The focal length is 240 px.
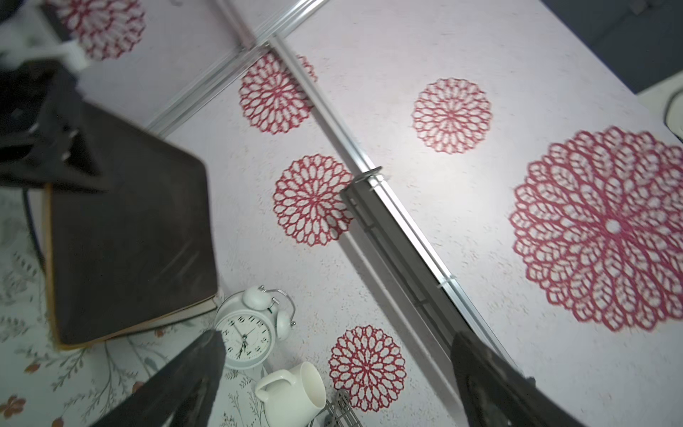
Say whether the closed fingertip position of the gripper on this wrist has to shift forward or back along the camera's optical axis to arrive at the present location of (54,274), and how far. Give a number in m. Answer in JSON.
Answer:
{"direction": "forward", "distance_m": 0.097}

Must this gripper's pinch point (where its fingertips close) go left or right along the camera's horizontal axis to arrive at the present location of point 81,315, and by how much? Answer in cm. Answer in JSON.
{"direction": "left", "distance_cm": 21.7}

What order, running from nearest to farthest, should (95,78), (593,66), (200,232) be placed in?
(200,232)
(95,78)
(593,66)

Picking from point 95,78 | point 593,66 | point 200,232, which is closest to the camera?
point 200,232

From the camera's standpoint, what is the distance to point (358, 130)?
57.4 centimetres

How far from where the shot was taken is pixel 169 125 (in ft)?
2.033

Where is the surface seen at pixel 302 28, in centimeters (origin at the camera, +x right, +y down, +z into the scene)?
(-9.3, -43.3, 61.3)

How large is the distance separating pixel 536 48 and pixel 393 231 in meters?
0.497

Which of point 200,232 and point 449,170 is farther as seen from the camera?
point 449,170

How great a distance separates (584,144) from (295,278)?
26.95 inches

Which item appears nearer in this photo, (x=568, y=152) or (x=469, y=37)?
(x=568, y=152)

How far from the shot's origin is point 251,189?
1.966 feet

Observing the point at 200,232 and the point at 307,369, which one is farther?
the point at 307,369

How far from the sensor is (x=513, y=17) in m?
0.542

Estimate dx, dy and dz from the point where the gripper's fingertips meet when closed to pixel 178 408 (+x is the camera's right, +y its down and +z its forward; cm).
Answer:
(-4.9, 0.5, -2.3)

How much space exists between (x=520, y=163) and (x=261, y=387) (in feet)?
2.216

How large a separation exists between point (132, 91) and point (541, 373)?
102.9cm

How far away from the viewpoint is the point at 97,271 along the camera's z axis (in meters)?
0.219

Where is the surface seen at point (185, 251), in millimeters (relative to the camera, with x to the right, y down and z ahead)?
(-204, 51, 318)

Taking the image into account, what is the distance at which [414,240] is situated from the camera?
505 millimetres

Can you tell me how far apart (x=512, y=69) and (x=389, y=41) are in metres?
0.285

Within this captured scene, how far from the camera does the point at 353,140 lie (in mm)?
539

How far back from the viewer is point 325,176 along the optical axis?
0.578 m

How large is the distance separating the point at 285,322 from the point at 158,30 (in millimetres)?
577

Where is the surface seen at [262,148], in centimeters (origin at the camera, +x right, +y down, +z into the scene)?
(-19.2, -14.3, 60.3)

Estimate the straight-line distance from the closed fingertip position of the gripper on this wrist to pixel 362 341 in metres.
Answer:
0.504

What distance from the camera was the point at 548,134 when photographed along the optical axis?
0.512m
